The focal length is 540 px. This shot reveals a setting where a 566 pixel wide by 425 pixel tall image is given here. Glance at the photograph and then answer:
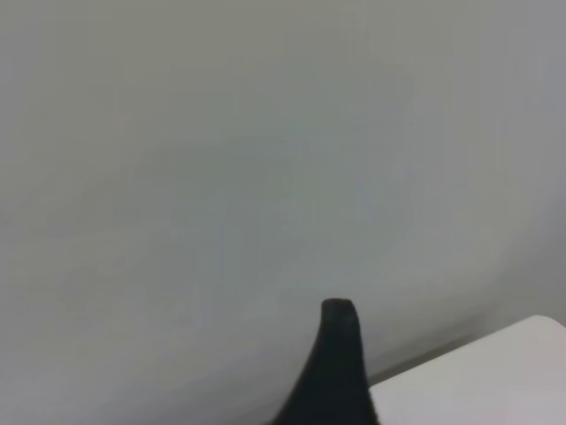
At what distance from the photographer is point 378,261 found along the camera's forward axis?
584 mm

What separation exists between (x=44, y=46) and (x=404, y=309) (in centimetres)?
51.1

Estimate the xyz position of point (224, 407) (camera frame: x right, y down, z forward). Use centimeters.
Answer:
(-7.1, 20.8, 59.9)

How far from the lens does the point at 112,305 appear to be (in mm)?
430

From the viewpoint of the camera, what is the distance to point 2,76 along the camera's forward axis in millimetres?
298

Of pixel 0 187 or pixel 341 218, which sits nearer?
pixel 0 187

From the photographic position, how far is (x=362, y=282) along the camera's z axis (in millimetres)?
591

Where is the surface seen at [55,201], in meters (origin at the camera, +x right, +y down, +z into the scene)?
(-0.152, -0.011, 0.355)

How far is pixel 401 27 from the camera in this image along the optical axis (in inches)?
16.29

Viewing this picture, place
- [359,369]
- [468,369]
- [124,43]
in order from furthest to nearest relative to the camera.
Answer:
1. [468,369]
2. [124,43]
3. [359,369]

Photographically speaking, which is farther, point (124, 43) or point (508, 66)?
point (508, 66)

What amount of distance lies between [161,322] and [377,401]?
31.9 cm

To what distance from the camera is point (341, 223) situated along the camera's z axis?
515 millimetres

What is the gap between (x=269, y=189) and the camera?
44.1cm

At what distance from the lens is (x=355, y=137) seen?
457 millimetres

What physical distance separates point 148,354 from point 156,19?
292mm

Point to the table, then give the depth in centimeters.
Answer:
(495, 372), 72.6 centimeters

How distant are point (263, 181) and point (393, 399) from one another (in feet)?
1.23
